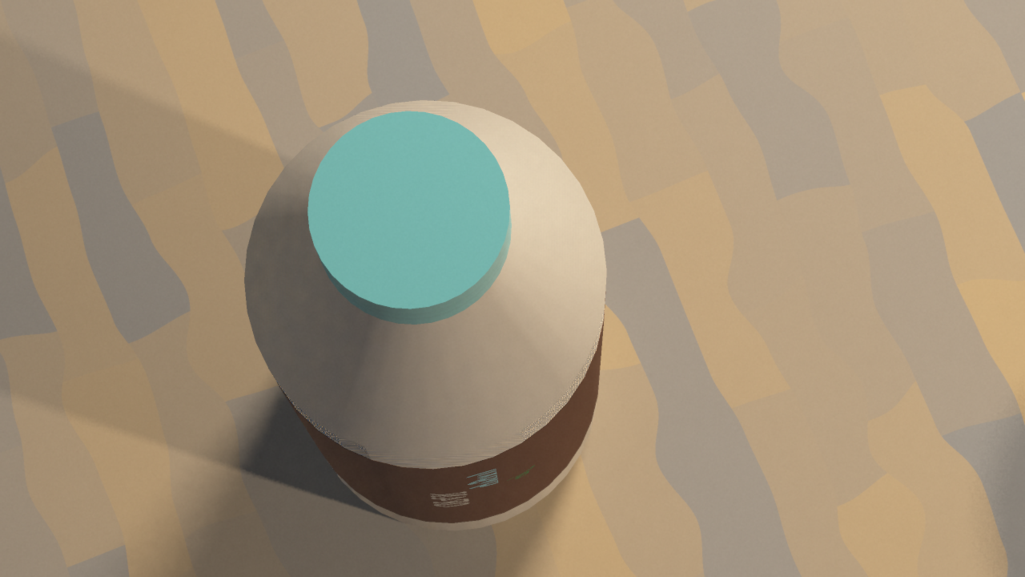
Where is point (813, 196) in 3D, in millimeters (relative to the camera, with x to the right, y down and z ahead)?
(63, -19, 583)

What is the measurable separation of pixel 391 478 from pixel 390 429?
4.4cm

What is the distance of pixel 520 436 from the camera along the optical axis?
1.529ft

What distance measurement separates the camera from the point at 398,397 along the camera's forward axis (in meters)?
0.445

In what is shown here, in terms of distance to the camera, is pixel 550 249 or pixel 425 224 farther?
pixel 550 249

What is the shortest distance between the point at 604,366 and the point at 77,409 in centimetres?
10.9

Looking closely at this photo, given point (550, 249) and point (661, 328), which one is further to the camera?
point (661, 328)

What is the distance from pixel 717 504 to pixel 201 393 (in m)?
0.109

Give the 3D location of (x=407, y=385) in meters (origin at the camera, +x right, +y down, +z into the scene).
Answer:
(-0.017, 0.015, 0.442)

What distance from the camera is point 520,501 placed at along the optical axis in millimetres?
551

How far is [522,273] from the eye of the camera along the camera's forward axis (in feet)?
1.434

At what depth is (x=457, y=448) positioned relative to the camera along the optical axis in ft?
1.497

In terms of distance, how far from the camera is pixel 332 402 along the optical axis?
452 millimetres

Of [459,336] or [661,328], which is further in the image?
[661,328]

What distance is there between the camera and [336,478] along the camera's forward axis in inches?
22.57

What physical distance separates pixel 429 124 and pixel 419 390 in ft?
0.161

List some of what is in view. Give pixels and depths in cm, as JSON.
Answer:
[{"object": "bottle", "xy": [433, 309], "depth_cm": 41.4}]

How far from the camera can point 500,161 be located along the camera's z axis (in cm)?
44.5
